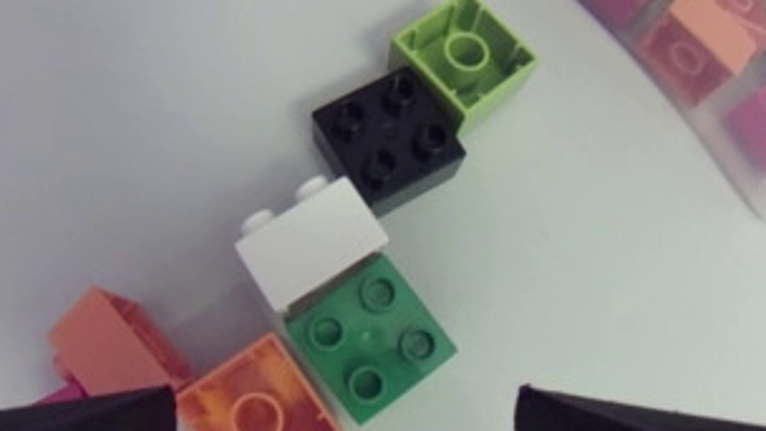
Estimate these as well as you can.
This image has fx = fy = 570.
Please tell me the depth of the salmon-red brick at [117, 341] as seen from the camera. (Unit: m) 0.128m
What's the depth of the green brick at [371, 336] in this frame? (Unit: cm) 14.1cm
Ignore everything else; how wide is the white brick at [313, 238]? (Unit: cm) 1.9cm
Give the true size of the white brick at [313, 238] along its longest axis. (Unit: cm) 3.2cm
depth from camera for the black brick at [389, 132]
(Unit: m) 0.153m
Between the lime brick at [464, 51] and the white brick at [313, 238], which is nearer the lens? The white brick
